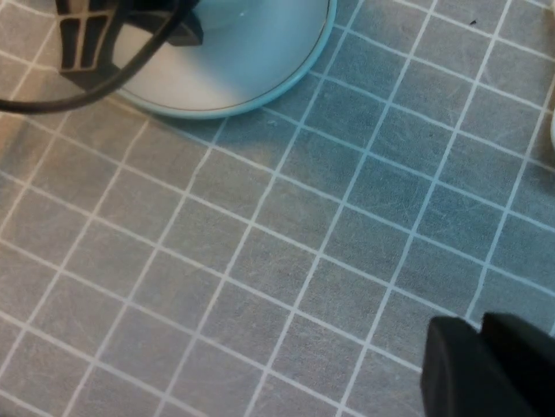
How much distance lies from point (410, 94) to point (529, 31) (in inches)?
3.96

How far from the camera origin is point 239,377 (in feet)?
1.049

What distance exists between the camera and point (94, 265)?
34.0 centimetres

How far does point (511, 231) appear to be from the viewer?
339 millimetres

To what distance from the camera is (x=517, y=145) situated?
0.355 m

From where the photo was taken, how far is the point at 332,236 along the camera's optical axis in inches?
13.36

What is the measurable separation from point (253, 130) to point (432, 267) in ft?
0.491

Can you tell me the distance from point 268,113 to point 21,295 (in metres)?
0.200

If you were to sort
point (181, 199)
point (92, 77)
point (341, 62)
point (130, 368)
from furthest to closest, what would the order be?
point (341, 62)
point (181, 199)
point (130, 368)
point (92, 77)

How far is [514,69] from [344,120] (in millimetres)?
126

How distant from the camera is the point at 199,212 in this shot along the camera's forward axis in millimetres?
347

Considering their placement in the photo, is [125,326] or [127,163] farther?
[127,163]

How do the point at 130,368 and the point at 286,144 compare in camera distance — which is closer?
the point at 130,368

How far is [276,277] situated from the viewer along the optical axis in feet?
1.098

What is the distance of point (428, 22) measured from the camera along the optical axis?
1.252 feet

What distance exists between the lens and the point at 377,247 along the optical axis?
337 mm

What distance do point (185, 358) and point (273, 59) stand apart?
0.206m

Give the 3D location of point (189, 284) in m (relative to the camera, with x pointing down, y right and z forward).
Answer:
(0.049, -0.056, 0.335)

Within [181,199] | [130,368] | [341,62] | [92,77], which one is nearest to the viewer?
[92,77]

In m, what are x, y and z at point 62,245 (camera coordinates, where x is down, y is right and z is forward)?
(0.024, -0.140, 0.344)

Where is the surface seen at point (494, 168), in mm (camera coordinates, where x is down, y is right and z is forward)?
(-26, 145, 351)

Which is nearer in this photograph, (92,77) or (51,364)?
(92,77)

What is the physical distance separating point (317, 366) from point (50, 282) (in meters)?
0.178
